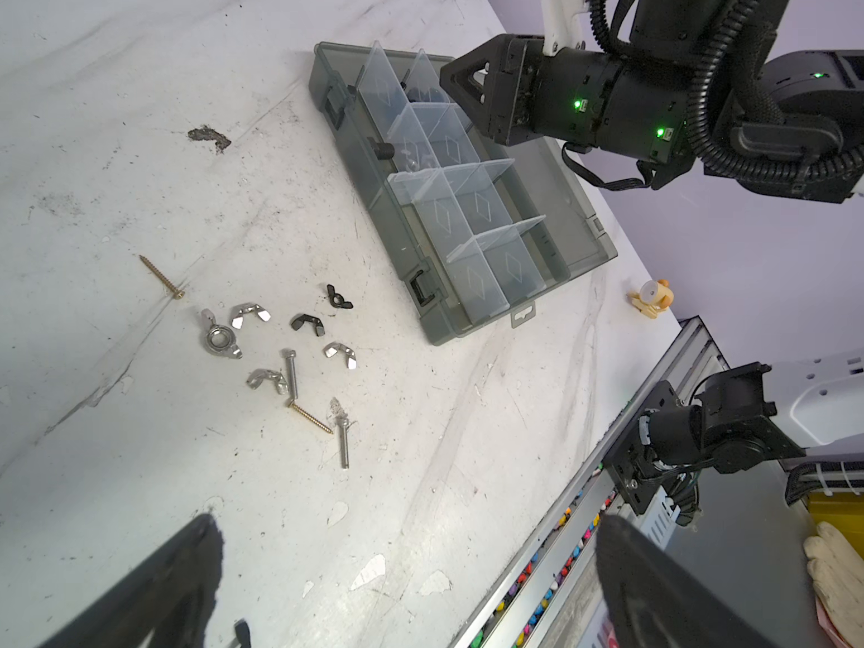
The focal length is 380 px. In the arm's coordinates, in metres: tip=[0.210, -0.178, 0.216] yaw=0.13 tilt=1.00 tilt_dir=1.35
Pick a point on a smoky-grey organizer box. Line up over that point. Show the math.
Smoky-grey organizer box: at (465, 248)
Spot straight below the gripper: (270, 526)
Error right in the picture ≈ 0.143 m
Error up in the picture ≈ 0.228 m
Picture right, in the arm's axes = (cos(yaw), sin(yaw)) = (cos(0.13), sin(0.13)) = (0.992, 0.130)
Picture up, in the arm's axes = (-sin(yaw), cos(yaw)) = (-0.130, 0.992)
Move = error right × picture right + error up × picture up = 0.143 × (0.992, 0.130) + 0.228 × (-0.130, 0.992) = (0.112, 0.245) m
Goal = tip + move = (0.210, -0.178) + (0.112, 0.245) = (0.322, 0.067) m
Distance to move = √(0.112² + 0.245²) = 0.269 m
Lined up already (within 0.02 m)? 0.269 ≥ 0.02, so no
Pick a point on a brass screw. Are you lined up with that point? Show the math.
Brass screw: at (179, 294)
Spot straight below the gripper: (270, 526)
Error right in the picture ≈ -0.085 m
Error up in the picture ≈ 0.142 m
Picture right, in the arm's axes = (cos(yaw), sin(yaw)) = (cos(0.13), sin(0.13)) = (0.992, 0.130)
Picture up, in the arm's axes = (-sin(yaw), cos(yaw)) = (-0.130, 0.992)
Move = error right × picture right + error up × picture up = -0.085 × (0.992, 0.130) + 0.142 × (-0.130, 0.992) = (-0.103, 0.130) m
Goal = tip + move = (0.210, -0.178) + (-0.103, 0.130) = (0.107, -0.048) m
Distance to move = √((-0.103)² + 0.130²) = 0.166 m
Lined up (within 0.02 m)? 0.166 ≥ 0.02, so no
